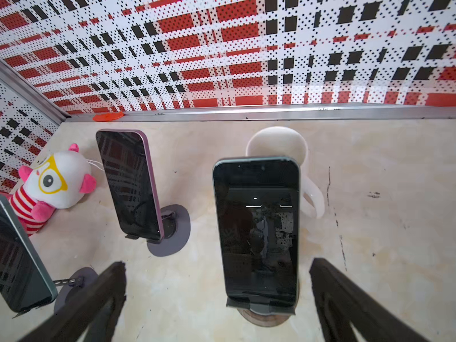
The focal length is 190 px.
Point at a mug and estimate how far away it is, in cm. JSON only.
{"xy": [276, 140], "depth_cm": 28.3}
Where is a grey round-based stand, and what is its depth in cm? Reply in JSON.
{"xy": [175, 217], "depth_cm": 34.2}
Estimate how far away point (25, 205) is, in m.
0.371
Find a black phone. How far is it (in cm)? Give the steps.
Pixel: (122, 146)
Opposite edges: (119, 130), (146, 238)
Apparent size = √((146 - 119)² + (238 - 130)²) = 111 px
True size ≈ 14.5 cm
Depth = focal length · true size / apparent size = 190 · 14.5 / 111 = 24.8 cm
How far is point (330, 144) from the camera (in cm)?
33.6
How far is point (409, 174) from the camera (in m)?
0.280
